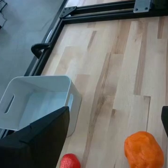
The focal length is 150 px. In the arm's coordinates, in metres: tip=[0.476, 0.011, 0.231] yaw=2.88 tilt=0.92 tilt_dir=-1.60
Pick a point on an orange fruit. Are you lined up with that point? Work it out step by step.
Orange fruit: at (143, 149)
Spot straight below the gripper: (139, 148)
Error right in the image ≈ 0.007 m
Error up in the image ≈ -0.002 m
Image right, in the arm's axes = (cos(yaw), sin(yaw)) = (cos(2.88), sin(2.88)) = (-0.966, 0.259)
Image up, in the arm's axes = (-sin(yaw), cos(yaw)) = (-0.259, -0.966)
Move = error right * image right + error up * image up = 0.007 * (-0.966, 0.259) + (-0.002) * (-0.259, -0.966) = (-0.006, 0.004) m
Goal = tip + move = (0.476, 0.011) + (-0.006, 0.004) = (0.470, 0.015) m
Length of the move = sqrt((-0.006)^2 + 0.004^2) = 0.007 m
Lined up (within 0.02 m)? 0.007 < 0.02, so yes
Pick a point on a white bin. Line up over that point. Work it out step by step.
White bin: at (36, 105)
Spot straight below the gripper: (139, 148)
Error right in the image ≈ -0.290 m
Error up in the image ≈ 0.139 m
Image right, in the arm's axes = (cos(yaw), sin(yaw)) = (cos(2.88), sin(2.88)) = (-0.966, 0.259)
Image up, in the arm's axes = (-sin(yaw), cos(yaw)) = (-0.259, -0.966)
Move = error right * image right + error up * image up = -0.290 * (-0.966, 0.259) + 0.139 * (-0.259, -0.966) = (0.244, -0.209) m
Goal = tip + move = (0.476, 0.011) + (0.244, -0.209) = (0.720, -0.198) m
Length of the move = sqrt(0.244^2 + (-0.209)^2) = 0.321 m
Lined up to begin with (within 0.02 m)? 0.321 >= 0.02, so no
